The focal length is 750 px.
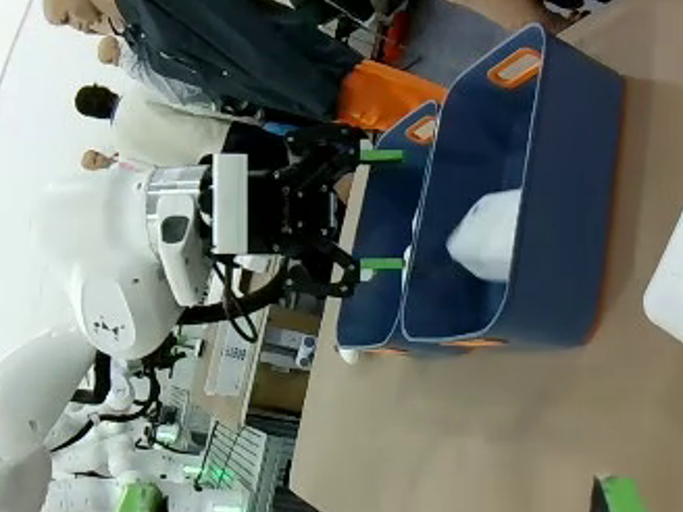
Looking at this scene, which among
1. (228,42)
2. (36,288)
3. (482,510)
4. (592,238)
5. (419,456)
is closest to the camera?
(592,238)

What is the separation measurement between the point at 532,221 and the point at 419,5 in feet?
11.468

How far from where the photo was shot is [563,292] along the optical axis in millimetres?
574

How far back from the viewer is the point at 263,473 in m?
2.132

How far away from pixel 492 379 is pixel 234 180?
1.067 feet

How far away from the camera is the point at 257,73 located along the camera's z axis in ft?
6.818

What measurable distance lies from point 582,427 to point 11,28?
17.993 ft

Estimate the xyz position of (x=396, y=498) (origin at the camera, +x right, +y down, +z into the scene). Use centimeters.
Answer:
(6.5, 28.5, 85.5)

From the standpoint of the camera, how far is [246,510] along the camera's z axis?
2086mm

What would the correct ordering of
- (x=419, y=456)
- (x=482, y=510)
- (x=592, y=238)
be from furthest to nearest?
(x=419, y=456)
(x=482, y=510)
(x=592, y=238)

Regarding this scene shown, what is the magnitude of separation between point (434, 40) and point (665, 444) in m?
3.175

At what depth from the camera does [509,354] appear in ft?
2.321

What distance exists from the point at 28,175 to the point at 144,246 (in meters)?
4.978

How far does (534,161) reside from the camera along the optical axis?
1.873 feet

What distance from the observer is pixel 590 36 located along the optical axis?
712 mm

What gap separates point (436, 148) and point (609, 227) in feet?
0.723

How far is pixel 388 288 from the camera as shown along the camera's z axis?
942 millimetres

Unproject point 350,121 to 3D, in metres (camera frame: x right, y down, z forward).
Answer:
(0.027, -0.396, 2.198)

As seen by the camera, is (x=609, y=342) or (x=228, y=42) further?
(x=228, y=42)

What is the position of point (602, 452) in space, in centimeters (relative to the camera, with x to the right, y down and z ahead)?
(19.9, 14.9, 53.7)

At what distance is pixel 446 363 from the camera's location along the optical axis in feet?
2.722

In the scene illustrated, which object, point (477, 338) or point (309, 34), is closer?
point (477, 338)

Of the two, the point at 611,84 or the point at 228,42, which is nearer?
the point at 611,84
